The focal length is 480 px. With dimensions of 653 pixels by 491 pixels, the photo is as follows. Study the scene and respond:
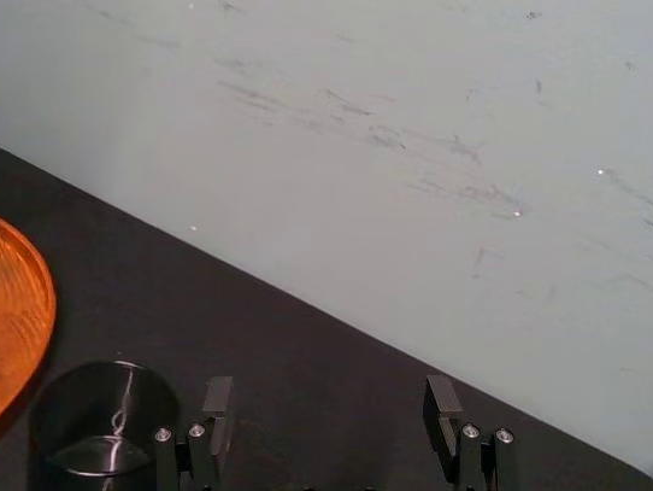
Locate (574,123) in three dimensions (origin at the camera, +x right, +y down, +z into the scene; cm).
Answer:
(17.3, -8.5, 33.5)

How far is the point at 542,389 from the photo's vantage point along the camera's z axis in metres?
0.404

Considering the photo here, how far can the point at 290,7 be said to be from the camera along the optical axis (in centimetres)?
37.2

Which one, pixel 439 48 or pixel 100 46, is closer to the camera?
pixel 439 48

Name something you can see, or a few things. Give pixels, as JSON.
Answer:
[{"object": "glass", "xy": [95, 451]}]

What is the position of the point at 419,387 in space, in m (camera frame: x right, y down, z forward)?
(0.077, 0.117, 0.391)

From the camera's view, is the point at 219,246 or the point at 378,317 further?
the point at 219,246

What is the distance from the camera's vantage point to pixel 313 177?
0.410 meters

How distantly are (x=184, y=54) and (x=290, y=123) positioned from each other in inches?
4.53

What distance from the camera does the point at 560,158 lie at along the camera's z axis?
0.344 m

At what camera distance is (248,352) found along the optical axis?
0.360 meters

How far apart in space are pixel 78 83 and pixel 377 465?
1.435 feet

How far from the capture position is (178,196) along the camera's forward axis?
46.2cm

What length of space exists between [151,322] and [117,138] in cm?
21.2

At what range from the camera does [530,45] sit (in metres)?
0.328

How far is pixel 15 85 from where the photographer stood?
0.486 m

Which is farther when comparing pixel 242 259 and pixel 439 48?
pixel 242 259

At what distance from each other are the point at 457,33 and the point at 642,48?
117 millimetres
